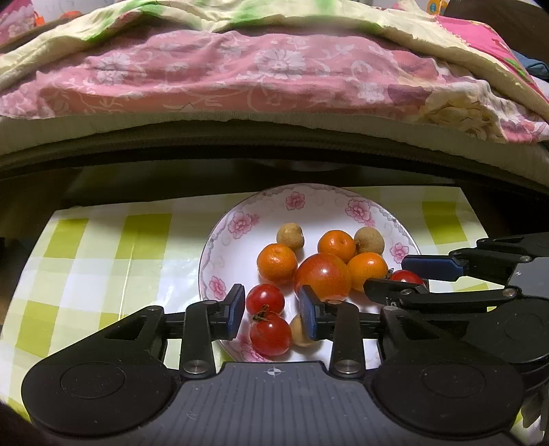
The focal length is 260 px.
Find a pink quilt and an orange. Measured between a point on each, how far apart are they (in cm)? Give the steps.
Pink quilt: pixel (145, 68), depth ≈ 16.9 cm
Orange: pixel (277, 262), depth ≈ 19.0 cm
Offset in the image plane ≈ 20.0 cm
Depth offset = 19.0 − 16.9 = 2.1 cm
Total distance = √(offset in the image plane² + depth offset²) = √(20.0² + 2.1²) = 20.1 cm
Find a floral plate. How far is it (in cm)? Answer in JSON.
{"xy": [321, 208], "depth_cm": 24.3}
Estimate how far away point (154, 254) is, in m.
0.224
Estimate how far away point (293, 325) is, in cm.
16.3
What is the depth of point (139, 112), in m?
0.179
